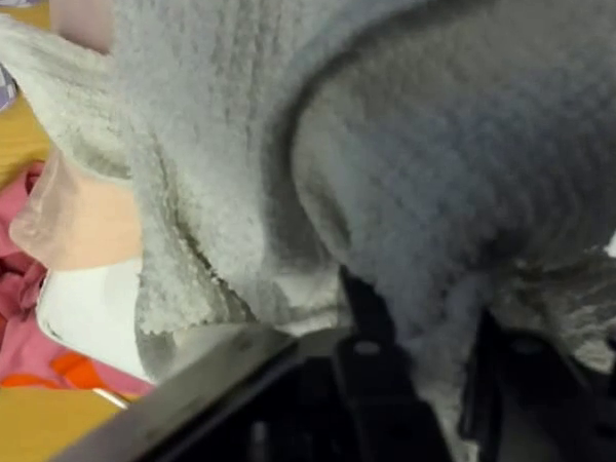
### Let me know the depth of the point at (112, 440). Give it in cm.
Maybe 10.0 cm.

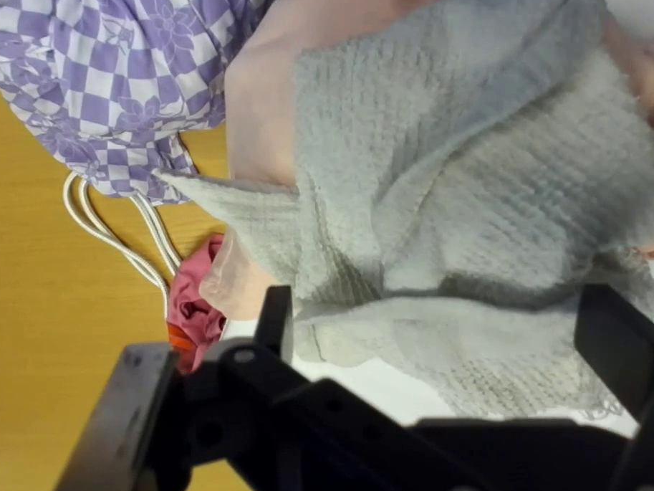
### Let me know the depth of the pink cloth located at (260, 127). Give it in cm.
Maybe 25.6 cm.

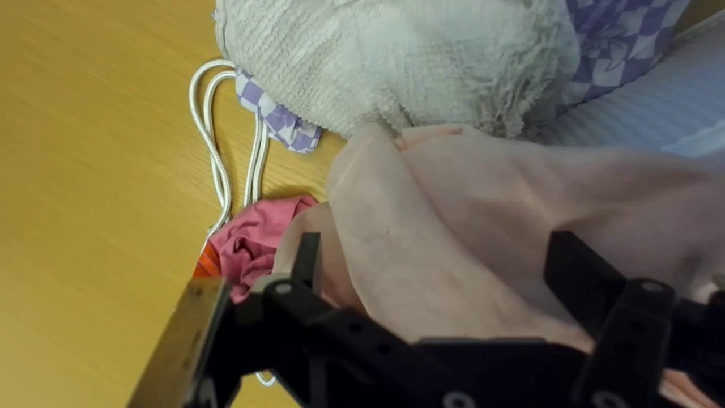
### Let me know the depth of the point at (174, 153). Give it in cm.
Maybe 39.9 cm.

